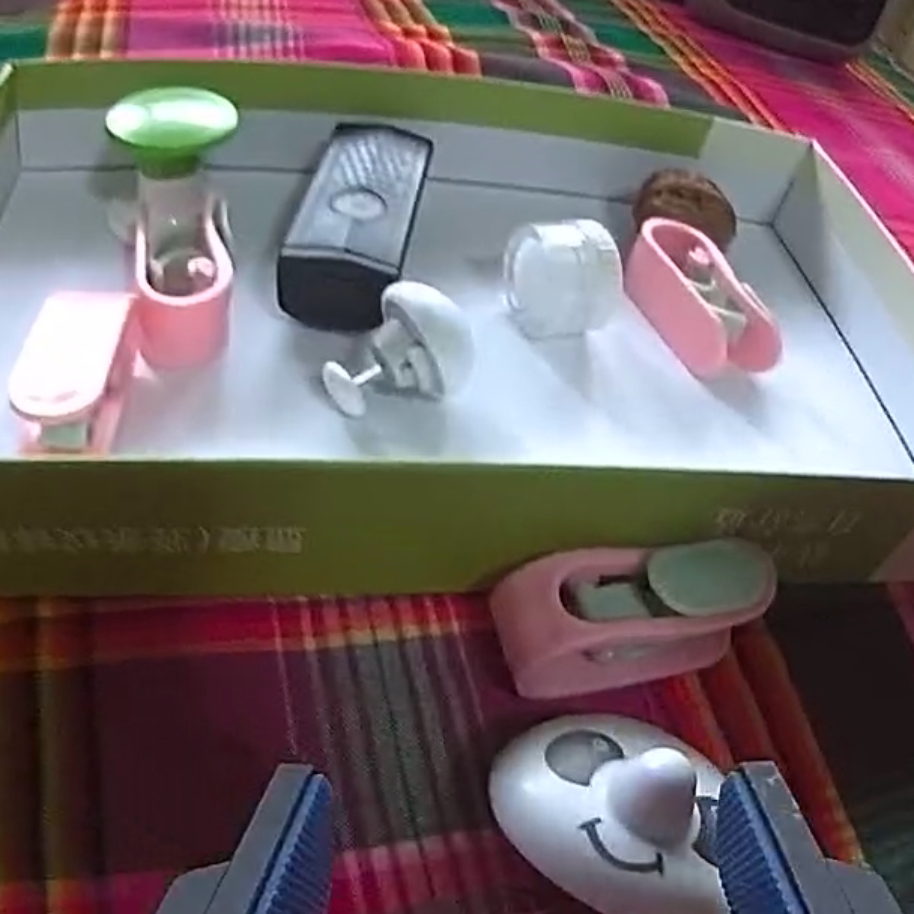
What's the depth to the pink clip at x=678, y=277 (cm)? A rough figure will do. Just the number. 22
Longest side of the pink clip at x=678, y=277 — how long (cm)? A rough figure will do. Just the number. 5
